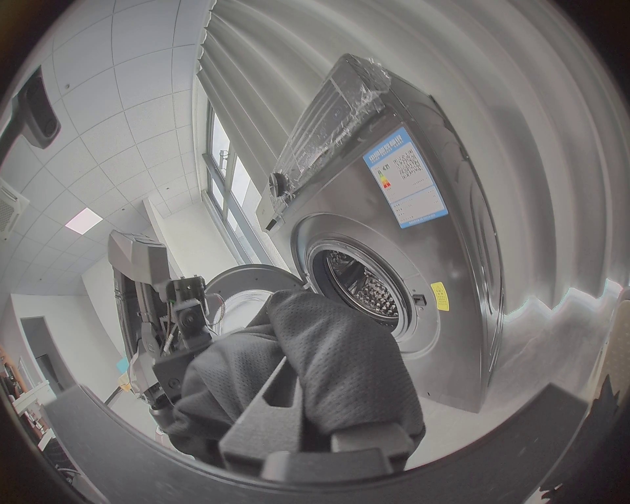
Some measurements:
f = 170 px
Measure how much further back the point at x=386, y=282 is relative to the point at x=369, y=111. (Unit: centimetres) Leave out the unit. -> 14.3
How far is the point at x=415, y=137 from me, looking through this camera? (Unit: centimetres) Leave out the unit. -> 14.6
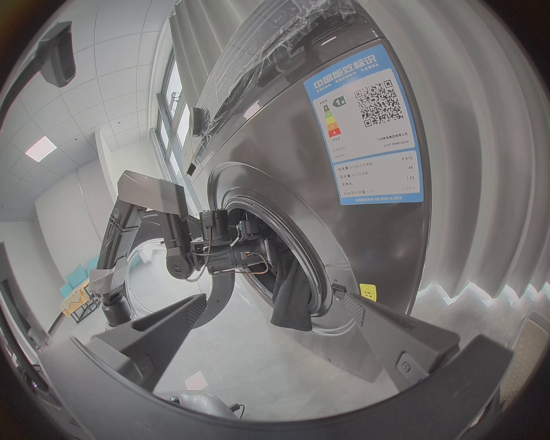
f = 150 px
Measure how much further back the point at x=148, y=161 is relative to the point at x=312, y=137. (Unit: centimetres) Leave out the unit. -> 271.1
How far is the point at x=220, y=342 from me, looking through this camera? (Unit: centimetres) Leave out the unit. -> 59.1
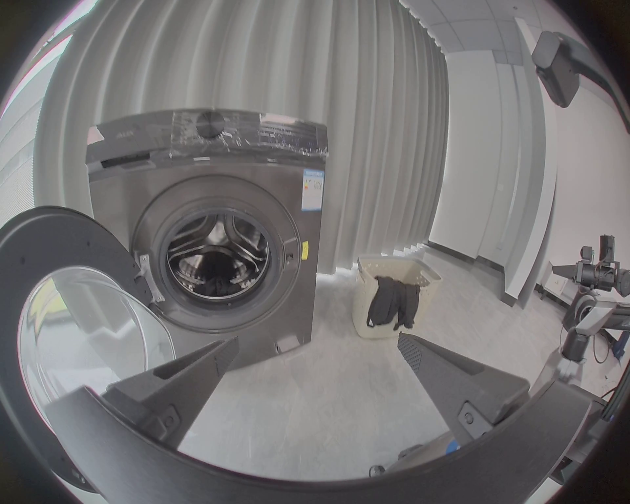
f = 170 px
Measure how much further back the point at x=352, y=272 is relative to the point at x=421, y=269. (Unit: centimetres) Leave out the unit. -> 55.8
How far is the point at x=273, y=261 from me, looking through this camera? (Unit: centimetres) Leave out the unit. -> 47.8
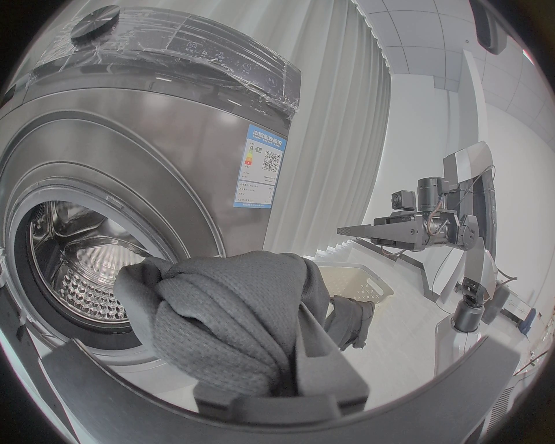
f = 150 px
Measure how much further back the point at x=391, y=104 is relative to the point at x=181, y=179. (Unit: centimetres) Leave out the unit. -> 144.2
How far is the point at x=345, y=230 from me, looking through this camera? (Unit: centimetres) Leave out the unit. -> 26.2
